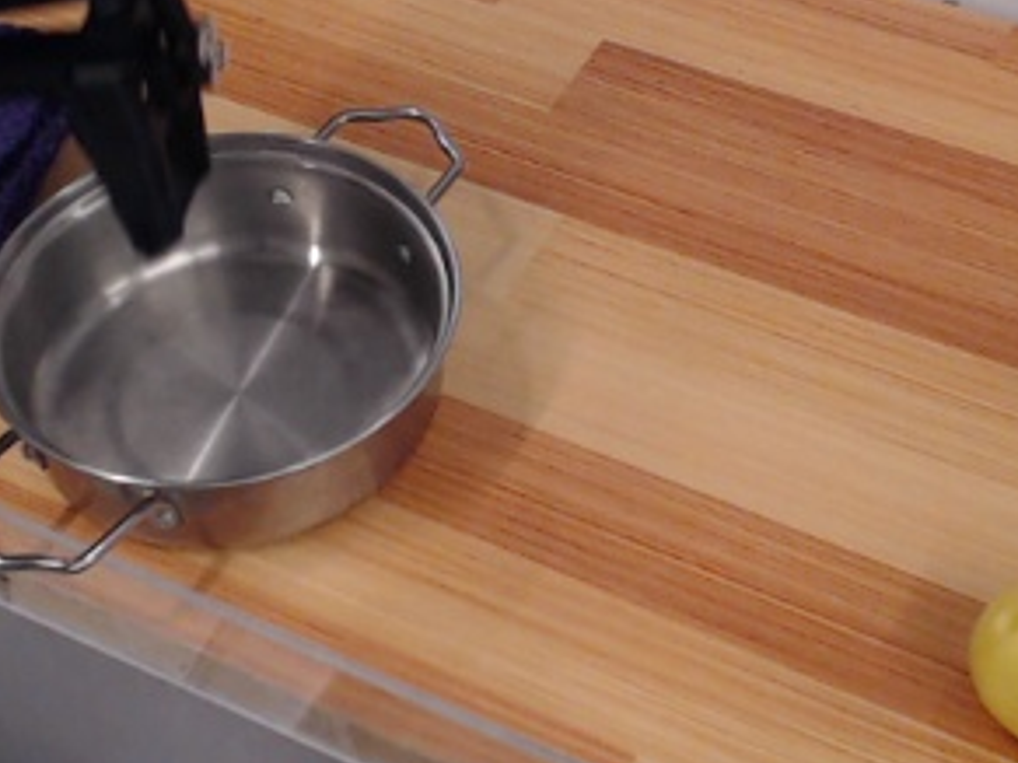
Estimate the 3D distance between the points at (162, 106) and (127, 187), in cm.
1.9
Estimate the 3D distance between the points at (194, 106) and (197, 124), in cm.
0.5
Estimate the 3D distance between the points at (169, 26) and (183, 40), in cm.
0.4
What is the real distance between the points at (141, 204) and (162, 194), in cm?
0.6
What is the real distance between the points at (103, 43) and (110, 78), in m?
0.008
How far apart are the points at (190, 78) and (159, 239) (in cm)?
3.9
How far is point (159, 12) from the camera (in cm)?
39.1
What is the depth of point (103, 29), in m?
0.393
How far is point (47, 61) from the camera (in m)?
0.402
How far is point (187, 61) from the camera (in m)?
0.396
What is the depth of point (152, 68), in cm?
39.9
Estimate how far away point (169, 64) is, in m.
0.398
